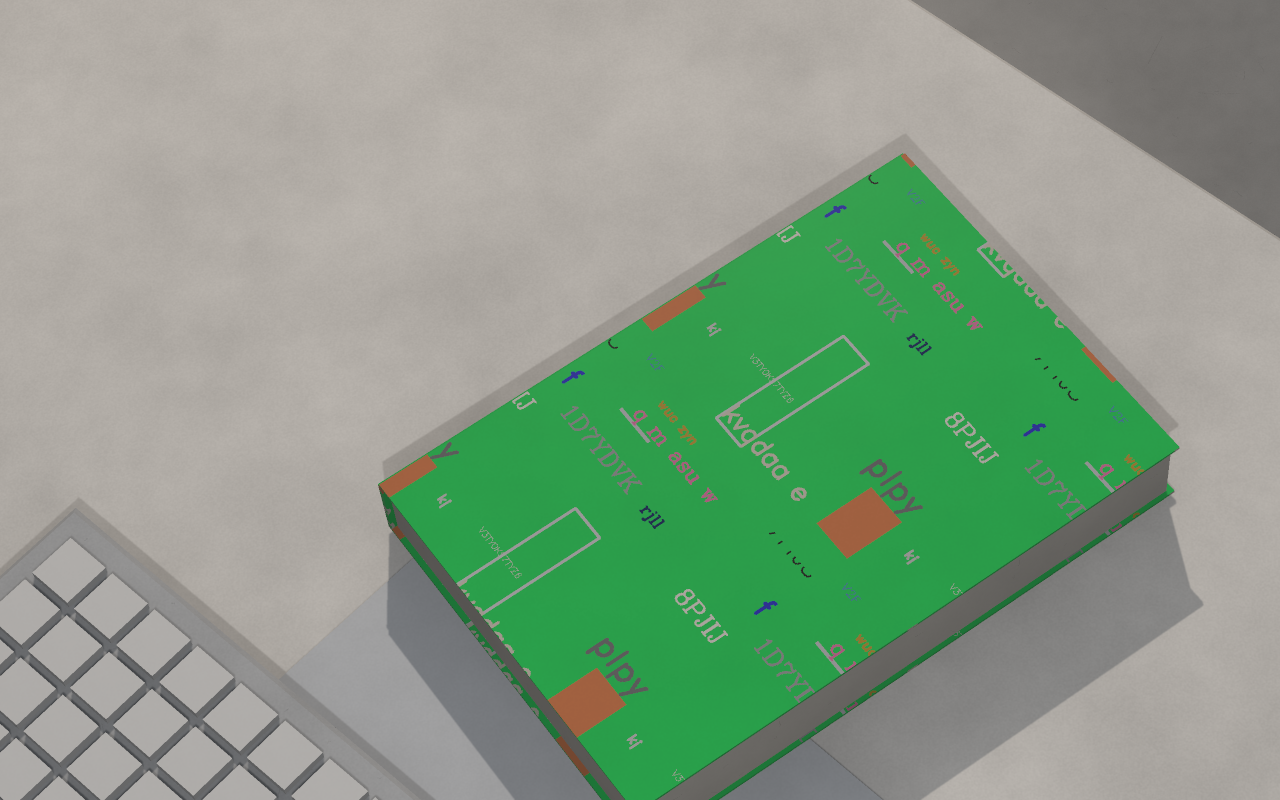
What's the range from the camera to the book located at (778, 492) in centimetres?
Approximately 109.0 cm.
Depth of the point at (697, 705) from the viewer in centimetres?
105.5 cm, roughly.
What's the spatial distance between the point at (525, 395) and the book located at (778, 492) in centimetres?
Straight line: 8.6 cm.
